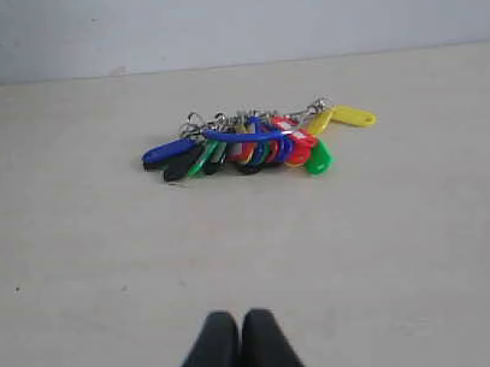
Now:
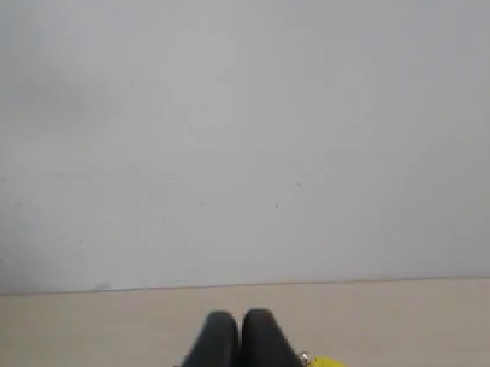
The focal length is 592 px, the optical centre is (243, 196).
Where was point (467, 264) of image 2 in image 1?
out of view
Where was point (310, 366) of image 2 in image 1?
[326, 112]
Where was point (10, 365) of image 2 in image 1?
[33, 131]
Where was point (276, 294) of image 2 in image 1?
[296, 67]
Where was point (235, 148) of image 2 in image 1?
out of view
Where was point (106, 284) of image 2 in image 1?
[123, 68]
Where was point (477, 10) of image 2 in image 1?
out of view
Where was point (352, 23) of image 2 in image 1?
out of view
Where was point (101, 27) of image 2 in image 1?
out of view
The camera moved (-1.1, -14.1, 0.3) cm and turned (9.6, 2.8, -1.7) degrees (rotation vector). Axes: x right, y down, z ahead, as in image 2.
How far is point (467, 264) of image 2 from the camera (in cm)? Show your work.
In image 1: out of view, so can't triangulate
Estimated depth ≈ 65.7 cm
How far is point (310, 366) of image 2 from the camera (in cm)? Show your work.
In image 1: (326, 112)
Lens distortion: small
Corrected for the turn = (326, 112) rotated by (-9.6, -2.8, 1.7) degrees = (297, 214)
Disparity in y = 214 − 366 = -152 px
Pixels from centre = 214 − 196 = 18 px
Depth = (focal length × move down − pixels from centre × move ahead) / disparity = (592 × (-14.1) − 18 × 0.3) / (-152) = (-8347.2 − 5.4) / (-152) = -8352.6 / (-152) = 55.0 cm
